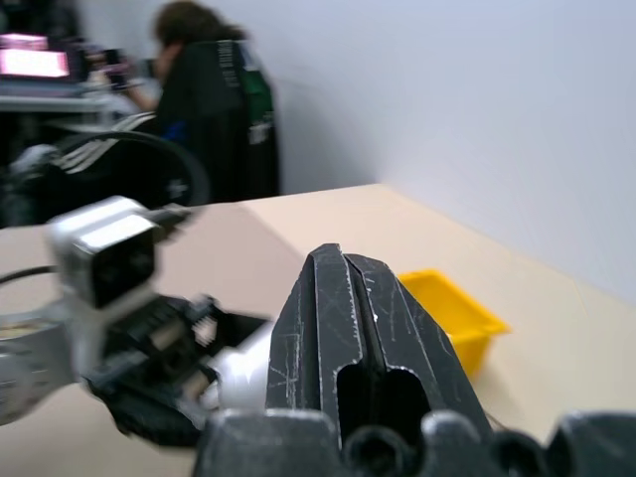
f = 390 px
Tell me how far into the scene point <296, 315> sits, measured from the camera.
0.069 m

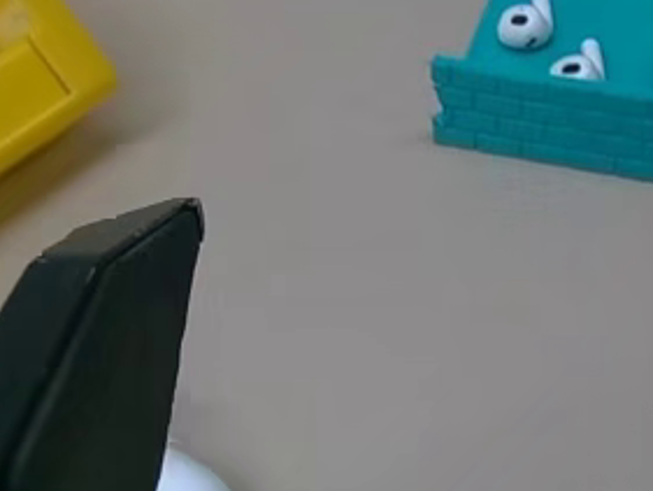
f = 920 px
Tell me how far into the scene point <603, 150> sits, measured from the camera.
0.258 m

